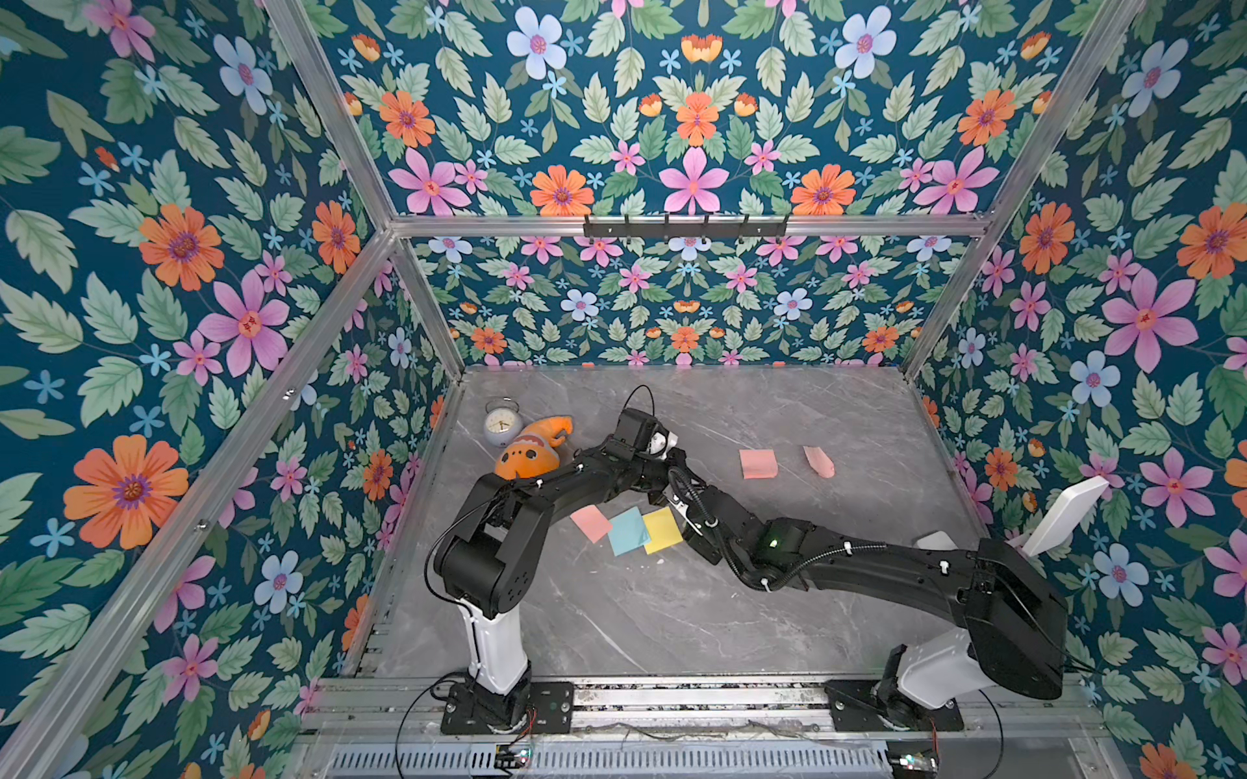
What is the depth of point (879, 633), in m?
0.829
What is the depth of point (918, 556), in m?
0.497
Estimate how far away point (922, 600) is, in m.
0.477
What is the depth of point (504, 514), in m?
0.553
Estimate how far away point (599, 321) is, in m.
1.160
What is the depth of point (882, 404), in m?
1.160
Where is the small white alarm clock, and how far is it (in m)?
(504, 424), 1.065 m
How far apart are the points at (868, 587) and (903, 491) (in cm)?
56.5
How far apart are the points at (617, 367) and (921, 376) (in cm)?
79.2
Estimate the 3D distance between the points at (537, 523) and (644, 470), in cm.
31.6
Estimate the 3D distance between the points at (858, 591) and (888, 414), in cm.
71.9
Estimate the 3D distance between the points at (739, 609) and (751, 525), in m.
0.303
